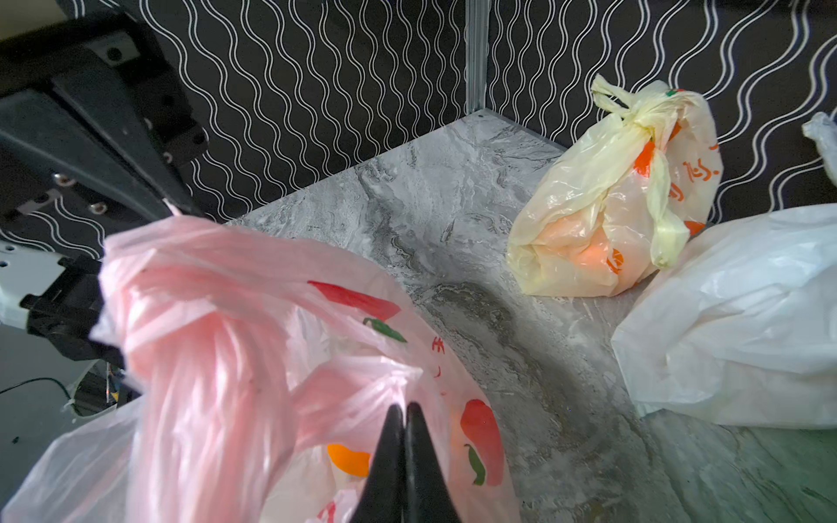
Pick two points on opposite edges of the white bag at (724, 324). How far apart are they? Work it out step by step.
Actual size: about 16.0 cm
Opposite edges: (724, 223), (724, 423)
Apparent size = 423 - 223 = 200 px
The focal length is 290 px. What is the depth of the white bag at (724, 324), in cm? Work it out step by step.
Distance from the camera = focal length * actual size / apparent size = 290 * 16.0 / 200 = 23.2 cm
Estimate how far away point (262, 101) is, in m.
0.56
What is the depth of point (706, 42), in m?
0.37
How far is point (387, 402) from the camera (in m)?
0.10
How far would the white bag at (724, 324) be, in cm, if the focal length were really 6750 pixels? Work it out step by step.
Distance from the camera = focal length * actual size / apparent size = 6750 * 16.0 / 200 = 540.0 cm
